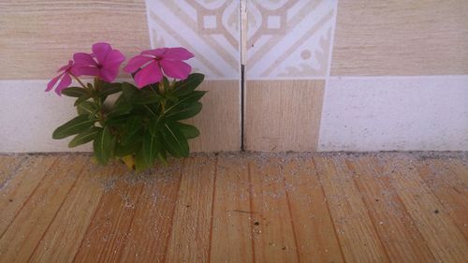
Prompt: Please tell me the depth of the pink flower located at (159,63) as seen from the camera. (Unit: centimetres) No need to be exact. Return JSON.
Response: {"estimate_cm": 35}

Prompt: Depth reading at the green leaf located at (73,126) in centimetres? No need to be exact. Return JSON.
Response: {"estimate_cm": 38}

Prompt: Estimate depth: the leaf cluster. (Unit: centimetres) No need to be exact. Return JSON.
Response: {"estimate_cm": 38}

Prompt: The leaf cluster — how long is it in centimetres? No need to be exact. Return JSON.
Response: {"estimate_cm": 11}

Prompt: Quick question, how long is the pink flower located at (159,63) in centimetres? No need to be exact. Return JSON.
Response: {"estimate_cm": 5}

